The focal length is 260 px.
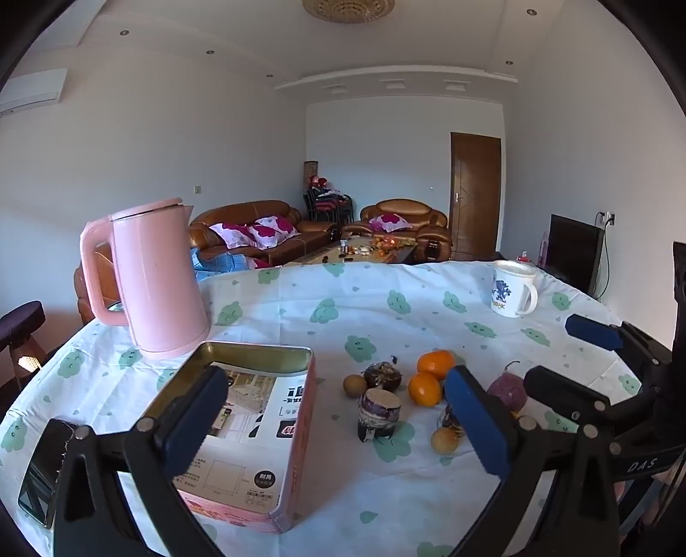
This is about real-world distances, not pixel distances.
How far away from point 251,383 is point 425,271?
1.366 ft

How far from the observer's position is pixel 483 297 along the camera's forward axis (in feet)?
1.696

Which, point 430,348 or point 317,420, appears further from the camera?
point 430,348

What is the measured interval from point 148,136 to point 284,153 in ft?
8.098

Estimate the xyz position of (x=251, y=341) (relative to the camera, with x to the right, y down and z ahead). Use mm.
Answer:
(-128, 74, 382)

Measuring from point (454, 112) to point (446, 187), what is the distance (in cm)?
139.9

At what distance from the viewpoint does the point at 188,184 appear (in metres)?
2.385

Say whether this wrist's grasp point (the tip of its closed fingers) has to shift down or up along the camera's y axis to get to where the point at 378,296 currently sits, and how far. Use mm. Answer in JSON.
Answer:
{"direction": "up", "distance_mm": 28}

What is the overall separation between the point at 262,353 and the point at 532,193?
3557 millimetres

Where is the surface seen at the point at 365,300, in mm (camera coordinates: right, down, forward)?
(57, 15, 498)

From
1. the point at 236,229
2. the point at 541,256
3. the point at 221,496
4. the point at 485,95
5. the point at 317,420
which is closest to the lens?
the point at 221,496

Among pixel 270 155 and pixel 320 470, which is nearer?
pixel 320 470

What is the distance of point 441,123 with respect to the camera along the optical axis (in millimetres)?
3427

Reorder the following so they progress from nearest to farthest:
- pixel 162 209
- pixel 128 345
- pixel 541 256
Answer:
pixel 162 209, pixel 128 345, pixel 541 256

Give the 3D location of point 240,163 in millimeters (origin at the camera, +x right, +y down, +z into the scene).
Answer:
(-1268, -1727, 3036)

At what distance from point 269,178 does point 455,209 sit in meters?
3.042

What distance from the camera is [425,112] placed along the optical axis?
135.35 inches

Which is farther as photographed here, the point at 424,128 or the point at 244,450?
the point at 424,128

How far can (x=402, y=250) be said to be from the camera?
2337 millimetres

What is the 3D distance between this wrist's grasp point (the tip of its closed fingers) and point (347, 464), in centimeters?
13.7

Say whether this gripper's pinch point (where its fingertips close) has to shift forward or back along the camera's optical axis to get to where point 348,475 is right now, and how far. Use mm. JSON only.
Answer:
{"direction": "forward", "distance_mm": 57}

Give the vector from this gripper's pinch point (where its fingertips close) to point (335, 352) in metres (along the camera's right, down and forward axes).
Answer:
(0.000, 0.049, 0.235)

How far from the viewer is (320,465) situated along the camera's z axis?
7.80 inches

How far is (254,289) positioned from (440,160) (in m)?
4.297

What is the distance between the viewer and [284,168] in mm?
3938

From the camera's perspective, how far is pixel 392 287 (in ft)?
1.710

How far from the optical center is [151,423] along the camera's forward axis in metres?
0.061
